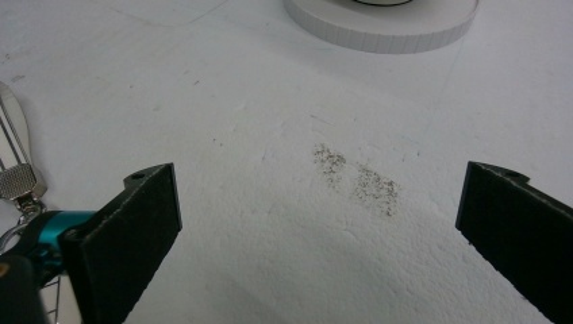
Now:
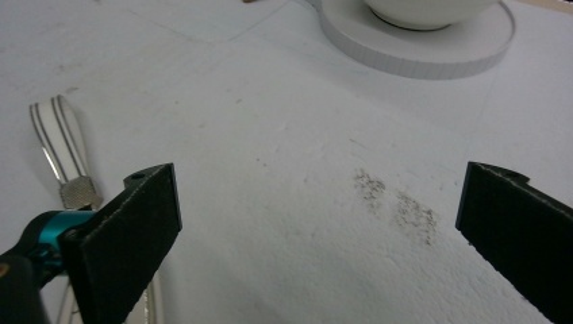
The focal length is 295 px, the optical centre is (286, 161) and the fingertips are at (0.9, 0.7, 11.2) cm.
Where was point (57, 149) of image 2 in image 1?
out of view
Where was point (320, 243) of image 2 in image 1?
[277, 220]
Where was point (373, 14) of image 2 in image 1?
out of view
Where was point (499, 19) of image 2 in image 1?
out of view
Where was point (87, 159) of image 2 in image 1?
[29, 147]
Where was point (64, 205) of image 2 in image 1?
[1, 194]
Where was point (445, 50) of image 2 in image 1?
[410, 23]
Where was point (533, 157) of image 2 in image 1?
[496, 124]
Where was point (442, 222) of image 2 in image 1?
[403, 192]
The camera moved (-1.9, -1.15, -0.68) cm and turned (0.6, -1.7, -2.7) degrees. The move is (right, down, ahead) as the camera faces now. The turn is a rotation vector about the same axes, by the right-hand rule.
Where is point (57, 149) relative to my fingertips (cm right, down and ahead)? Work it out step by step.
In image 1: out of view, so can't triangulate
Depth by eye ≈ 16.5 cm
Right of the camera = (x − centre x) × depth ÷ focal length = (57 − 286) × 16.5 ÷ 295 = -12.8 cm
Down from the camera = (y − centre y) × depth ÷ focal length = (149 − 161) × 16.5 ÷ 295 = -0.7 cm
Offset = (right, down, depth) − fingertips = (-12.8, -0.7, 16.5) − (0.9, 0.7, 11.2) = (-13.7, -1.4, 5.3) cm
Would closing now pinch that exact spot? no
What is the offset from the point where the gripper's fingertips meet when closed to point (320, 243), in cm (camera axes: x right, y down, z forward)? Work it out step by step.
In image 1: (277, 220)
Lens distortion: small
Without the rotation = (277, 220) rotated by (-0.6, 1.7, 2.7) degrees = (283, 223)
Shift in x = 283 − 320 = -37 px
Pixels from centre = 283 − 286 = -3 px
Depth = (focal length × move right − pixels from centre × move ahead) ÷ shift = (295 × (-1.9) − (-3) × (-0.68)) ÷ (-37) = (-560.5 − 2.04) ÷ (-37) = -562.54 ÷ (-37) = 15.2 cm
Right of the camera = (x − centre x) × depth ÷ focal length = (320 − 286) × 15.2 ÷ 295 = 1.8 cm
Down from the camera = (y − centre y) × depth ÷ focal length = (243 − 161) × 15.2 ÷ 295 = 4.2 cm
Offset = (right, down, depth) − fingertips = (1.8, 4.2, 15.2) − (0.9, 0.7, 11.2) = (0.9, 3.5, 4.0) cm
Would closing now pinch that exact spot? no
